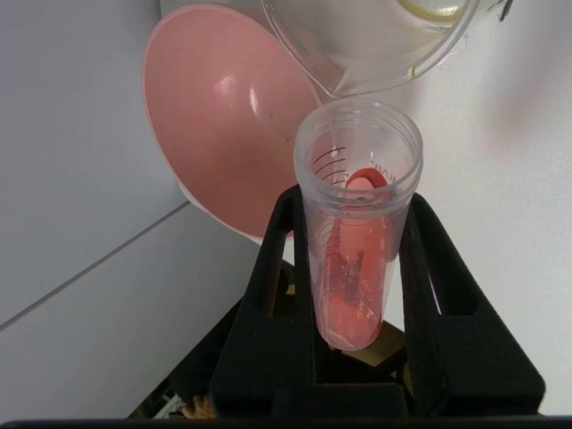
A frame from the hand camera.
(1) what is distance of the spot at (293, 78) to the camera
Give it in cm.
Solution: The camera is 26.6cm from the spot at (293, 78).
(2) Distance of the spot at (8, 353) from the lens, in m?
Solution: It's roughly 0.354m from the lens.
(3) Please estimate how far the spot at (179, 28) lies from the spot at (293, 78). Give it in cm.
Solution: They're about 7.9cm apart.
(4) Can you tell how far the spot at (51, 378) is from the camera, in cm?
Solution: That's 41.7cm.
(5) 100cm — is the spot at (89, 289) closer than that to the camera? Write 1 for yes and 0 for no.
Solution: 1
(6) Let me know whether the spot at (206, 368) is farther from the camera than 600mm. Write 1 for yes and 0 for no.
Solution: 1
